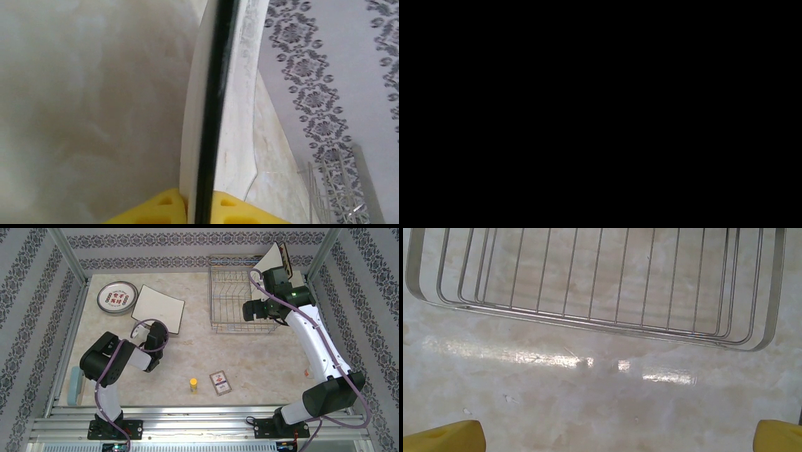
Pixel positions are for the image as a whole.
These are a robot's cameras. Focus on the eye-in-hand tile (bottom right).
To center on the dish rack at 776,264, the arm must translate right.
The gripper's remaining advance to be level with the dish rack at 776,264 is 7.2 inches.
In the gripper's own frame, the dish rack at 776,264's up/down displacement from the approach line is 0.7 inches up.
